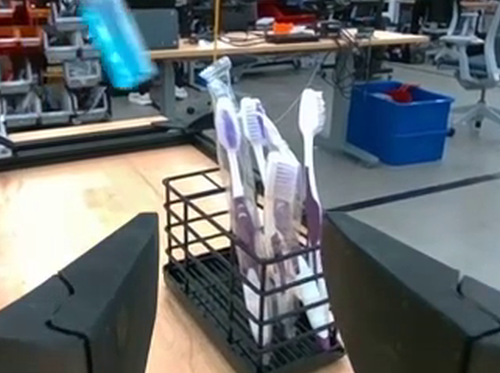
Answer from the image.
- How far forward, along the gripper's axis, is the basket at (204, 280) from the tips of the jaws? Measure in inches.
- 10.6in
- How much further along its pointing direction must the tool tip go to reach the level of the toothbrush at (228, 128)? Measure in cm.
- 17.8cm
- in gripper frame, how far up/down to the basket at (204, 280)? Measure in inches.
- 8.1in down
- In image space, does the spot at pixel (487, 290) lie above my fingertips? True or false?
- False
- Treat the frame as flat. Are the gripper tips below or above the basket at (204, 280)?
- Above
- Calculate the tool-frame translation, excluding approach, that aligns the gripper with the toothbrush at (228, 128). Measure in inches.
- 0.4in to the right, 1.4in down
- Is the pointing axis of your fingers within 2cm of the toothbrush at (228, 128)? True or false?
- False
